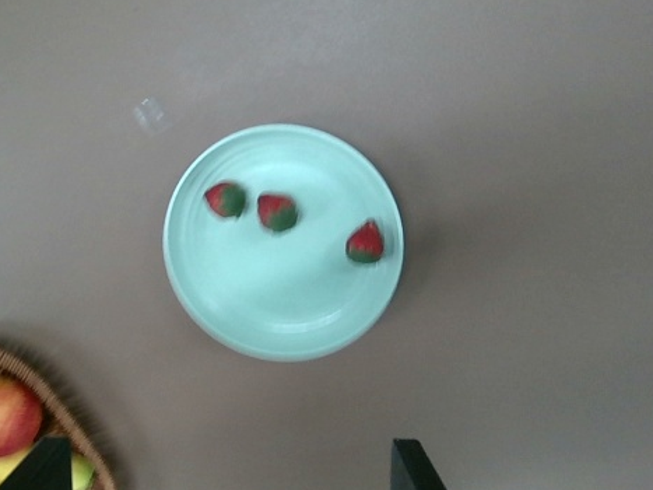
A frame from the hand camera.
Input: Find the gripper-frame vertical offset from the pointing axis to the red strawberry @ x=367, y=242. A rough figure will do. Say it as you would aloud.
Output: Up by four centimetres
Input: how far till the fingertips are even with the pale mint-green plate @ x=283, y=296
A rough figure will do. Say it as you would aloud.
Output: Thirty-one centimetres
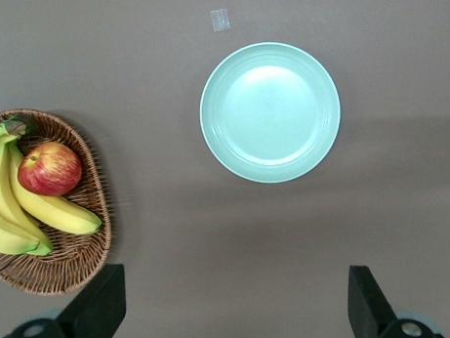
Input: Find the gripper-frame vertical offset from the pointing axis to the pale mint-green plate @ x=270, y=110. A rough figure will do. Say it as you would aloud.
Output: Up by six centimetres
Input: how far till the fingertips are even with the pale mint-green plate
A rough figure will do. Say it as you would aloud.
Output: Thirty-nine centimetres
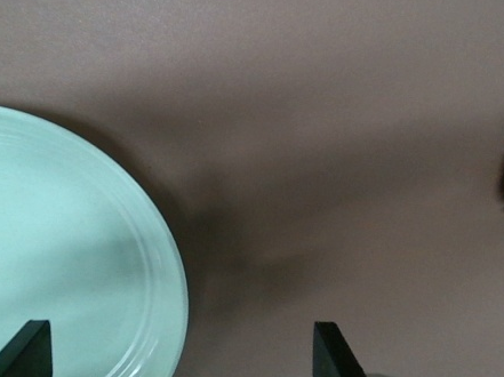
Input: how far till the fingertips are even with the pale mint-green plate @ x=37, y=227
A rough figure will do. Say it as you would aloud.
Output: Six centimetres
